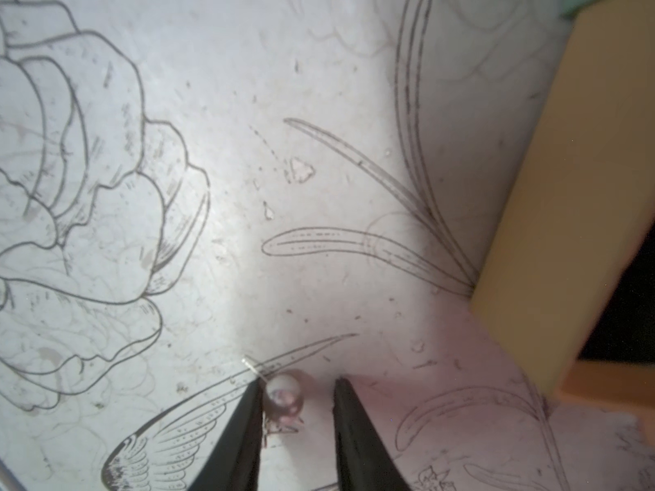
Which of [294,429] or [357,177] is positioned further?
[294,429]

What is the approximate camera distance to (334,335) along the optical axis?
0.091 meters

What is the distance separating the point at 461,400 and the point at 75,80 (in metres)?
0.147

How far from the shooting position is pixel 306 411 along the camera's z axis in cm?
10.1

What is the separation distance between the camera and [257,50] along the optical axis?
0.213ft

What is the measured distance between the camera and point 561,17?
6.8 centimetres

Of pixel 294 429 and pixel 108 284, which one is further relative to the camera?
pixel 294 429

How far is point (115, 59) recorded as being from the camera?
63mm

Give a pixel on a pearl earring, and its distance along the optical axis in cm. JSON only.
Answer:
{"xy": [285, 396], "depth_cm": 9.4}

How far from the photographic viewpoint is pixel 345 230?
80mm

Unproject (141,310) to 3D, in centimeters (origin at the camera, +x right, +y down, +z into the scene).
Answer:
(-6.1, 2.0, 8.5)

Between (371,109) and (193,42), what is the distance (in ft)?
0.152

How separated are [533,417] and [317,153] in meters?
0.113

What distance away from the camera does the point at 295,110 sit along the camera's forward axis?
2.74 inches

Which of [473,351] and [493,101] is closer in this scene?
[493,101]

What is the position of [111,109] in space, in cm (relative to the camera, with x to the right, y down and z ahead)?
(-5.7, -3.3, 6.6)

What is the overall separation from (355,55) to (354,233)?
0.137 ft

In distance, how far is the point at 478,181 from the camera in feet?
0.258
